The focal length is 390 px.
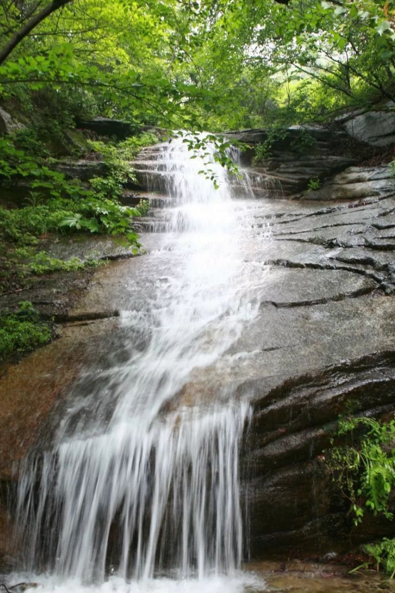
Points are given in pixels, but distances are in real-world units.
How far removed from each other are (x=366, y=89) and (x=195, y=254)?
8423mm

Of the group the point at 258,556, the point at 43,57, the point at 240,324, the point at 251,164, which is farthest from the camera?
the point at 251,164

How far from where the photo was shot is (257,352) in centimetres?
478

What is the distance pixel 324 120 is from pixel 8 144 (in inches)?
491

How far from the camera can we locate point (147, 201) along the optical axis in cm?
1126

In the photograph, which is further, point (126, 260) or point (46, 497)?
point (126, 260)

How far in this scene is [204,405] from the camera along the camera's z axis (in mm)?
4124

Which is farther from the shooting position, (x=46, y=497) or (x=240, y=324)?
(x=240, y=324)

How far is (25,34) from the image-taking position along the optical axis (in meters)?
3.22

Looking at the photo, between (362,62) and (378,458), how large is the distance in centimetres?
1058

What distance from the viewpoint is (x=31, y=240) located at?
892 centimetres

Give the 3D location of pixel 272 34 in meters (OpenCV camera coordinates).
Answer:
(2.18, -7.60, 11.52)

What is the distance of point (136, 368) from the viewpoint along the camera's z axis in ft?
16.6

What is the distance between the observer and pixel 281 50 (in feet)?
39.4

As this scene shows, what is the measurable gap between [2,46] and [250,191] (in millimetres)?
7740

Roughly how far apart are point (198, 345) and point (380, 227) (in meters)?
4.63

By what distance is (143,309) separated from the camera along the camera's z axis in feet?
21.1

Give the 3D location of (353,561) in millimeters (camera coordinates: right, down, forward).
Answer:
(1396, 2374, 3419)

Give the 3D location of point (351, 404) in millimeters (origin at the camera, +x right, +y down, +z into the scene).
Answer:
(1533, 1076, 3838)

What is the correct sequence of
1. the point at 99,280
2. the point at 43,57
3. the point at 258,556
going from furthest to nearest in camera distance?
the point at 99,280
the point at 43,57
the point at 258,556

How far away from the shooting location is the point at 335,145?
13.1 m

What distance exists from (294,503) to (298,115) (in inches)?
513
